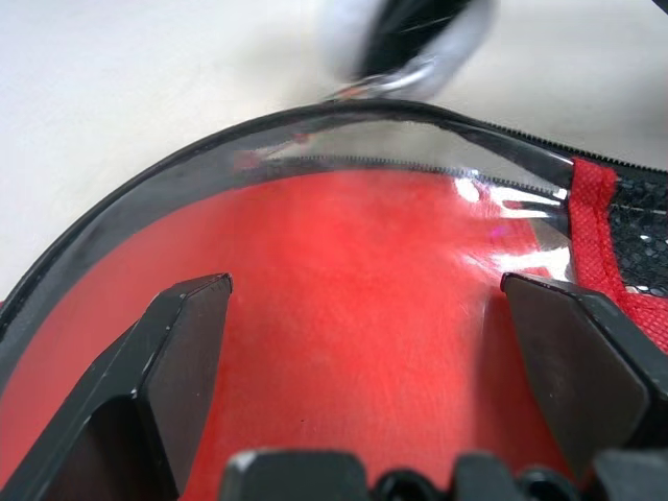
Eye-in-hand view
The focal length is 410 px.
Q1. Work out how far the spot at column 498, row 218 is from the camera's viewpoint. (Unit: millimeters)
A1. 118 millimeters

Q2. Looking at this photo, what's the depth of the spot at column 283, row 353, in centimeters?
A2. 10.0 centimeters

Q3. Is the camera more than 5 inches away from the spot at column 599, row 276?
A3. no

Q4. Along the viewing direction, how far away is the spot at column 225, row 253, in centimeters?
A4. 11.9 centimeters

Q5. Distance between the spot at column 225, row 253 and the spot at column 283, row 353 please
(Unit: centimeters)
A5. 3.6 centimeters

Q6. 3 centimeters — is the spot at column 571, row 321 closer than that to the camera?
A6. no

